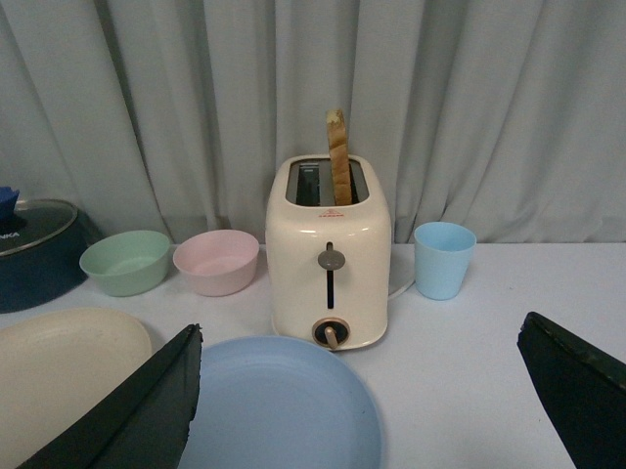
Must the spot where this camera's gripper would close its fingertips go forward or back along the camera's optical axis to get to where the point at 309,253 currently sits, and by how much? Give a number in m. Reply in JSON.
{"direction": "forward", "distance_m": 0.264}

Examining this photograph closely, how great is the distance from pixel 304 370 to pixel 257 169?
0.279 meters

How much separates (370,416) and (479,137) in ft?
1.221

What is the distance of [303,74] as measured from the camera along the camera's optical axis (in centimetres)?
47.1

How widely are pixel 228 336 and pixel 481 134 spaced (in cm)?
40.8

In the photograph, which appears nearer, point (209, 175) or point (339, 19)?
point (339, 19)

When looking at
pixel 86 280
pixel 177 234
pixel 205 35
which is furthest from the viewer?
pixel 177 234

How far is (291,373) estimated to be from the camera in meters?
0.404

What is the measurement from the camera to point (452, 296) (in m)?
0.509

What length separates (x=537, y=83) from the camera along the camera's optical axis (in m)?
0.471

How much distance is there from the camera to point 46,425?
0.361 meters

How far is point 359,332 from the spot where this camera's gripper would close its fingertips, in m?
0.324

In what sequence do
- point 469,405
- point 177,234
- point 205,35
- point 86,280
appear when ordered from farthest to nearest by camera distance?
point 177,234, point 86,280, point 205,35, point 469,405

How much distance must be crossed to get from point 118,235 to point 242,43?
1.085 ft

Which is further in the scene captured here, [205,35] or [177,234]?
[177,234]

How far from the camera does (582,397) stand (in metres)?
0.077

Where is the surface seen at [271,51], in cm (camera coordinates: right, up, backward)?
(-5.1, 22.6, -46.5)

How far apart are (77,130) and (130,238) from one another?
16.6 cm

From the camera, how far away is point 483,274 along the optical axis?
0.557 meters

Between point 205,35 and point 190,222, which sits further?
point 190,222

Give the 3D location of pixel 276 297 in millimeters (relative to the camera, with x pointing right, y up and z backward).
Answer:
(-39, -61, -410)

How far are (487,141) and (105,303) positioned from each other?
54.9 cm

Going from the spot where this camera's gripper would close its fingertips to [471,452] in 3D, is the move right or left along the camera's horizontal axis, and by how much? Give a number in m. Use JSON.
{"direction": "right", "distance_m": 0.130}

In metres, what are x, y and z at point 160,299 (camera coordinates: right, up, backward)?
(-0.205, -0.081, -0.521)

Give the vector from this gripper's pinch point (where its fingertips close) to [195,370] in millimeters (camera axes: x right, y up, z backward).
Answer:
(-37, -10, 4)

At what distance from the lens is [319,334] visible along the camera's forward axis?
1.338 ft

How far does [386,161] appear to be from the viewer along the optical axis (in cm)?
51.8
